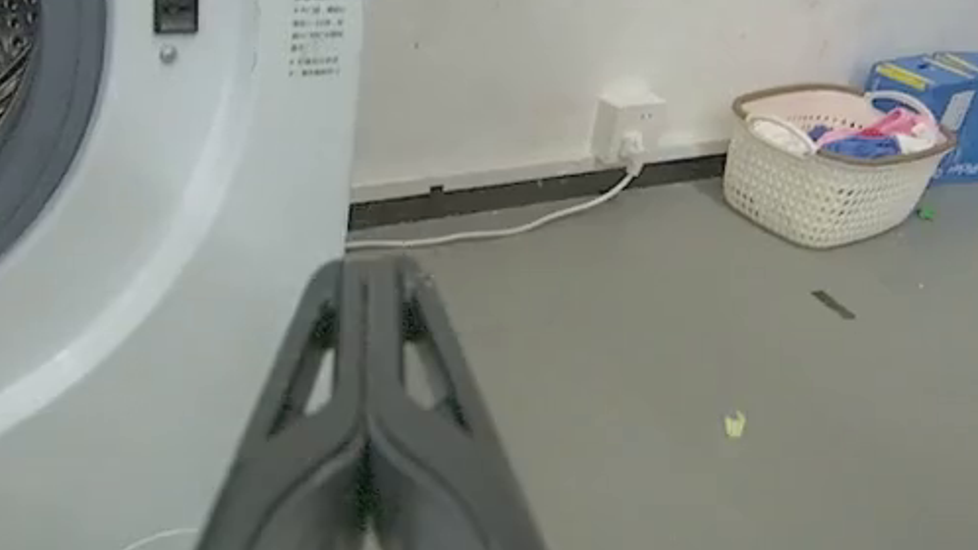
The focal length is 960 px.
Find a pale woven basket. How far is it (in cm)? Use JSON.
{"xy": [825, 201], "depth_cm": 130.9}
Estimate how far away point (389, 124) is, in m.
1.191
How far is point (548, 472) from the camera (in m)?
0.908
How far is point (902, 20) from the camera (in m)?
1.522
